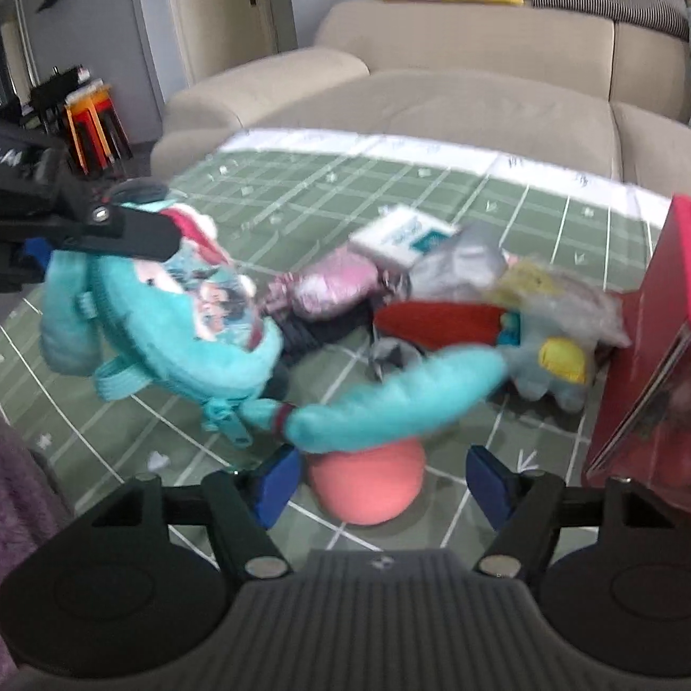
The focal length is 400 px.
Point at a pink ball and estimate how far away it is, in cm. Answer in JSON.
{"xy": [365, 488], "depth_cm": 15.6}
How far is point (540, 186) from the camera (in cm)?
38.7
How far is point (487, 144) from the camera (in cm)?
48.3
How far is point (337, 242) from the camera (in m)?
0.330
